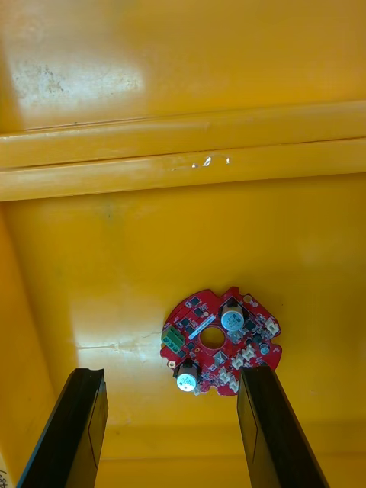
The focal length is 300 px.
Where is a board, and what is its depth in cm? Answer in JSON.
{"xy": [220, 340], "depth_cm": 23.7}
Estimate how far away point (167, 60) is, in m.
0.18
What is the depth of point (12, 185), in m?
0.14
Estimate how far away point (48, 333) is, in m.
0.25
